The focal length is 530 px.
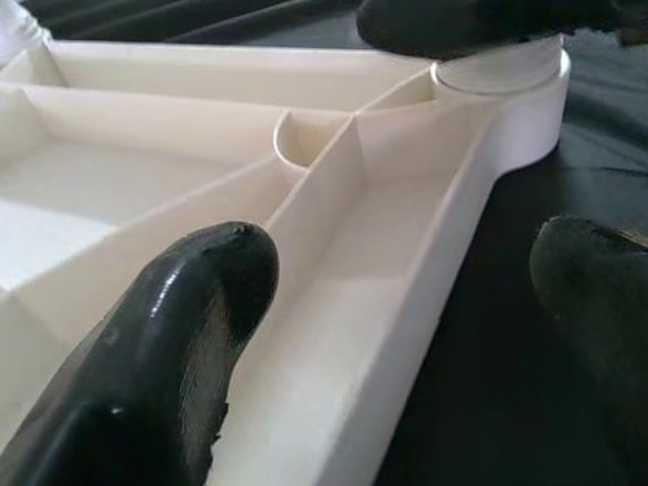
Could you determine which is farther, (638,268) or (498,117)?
(498,117)

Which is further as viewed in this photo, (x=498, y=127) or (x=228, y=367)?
(x=498, y=127)

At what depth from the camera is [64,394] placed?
6.1 cm

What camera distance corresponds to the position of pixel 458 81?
0.629 feet

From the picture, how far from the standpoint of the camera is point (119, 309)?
71 mm

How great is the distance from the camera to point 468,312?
17.3 cm

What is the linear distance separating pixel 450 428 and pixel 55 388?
4.45 inches

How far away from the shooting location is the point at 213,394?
0.244ft

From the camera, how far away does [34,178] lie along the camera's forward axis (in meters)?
0.291

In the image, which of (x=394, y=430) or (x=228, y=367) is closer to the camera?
(x=228, y=367)

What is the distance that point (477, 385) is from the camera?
155 millimetres

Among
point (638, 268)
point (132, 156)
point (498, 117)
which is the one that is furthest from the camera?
point (132, 156)

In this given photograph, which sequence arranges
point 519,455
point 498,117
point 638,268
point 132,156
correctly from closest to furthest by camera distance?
point 638,268 < point 519,455 < point 498,117 < point 132,156

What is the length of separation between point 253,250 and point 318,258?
10.2 centimetres

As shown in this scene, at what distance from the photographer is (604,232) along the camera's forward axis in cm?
8.4

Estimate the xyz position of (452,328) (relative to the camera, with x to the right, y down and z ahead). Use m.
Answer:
(0.042, 0.027, 0.170)

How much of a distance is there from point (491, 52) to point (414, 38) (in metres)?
0.029

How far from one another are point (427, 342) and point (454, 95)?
9.5cm

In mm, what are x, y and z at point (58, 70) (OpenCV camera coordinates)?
(-184, -120, 371)

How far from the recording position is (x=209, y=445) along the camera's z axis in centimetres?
7.4

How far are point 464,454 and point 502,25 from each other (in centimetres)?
12.4

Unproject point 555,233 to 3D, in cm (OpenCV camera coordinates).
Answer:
(4.3, -0.2, 9.5)
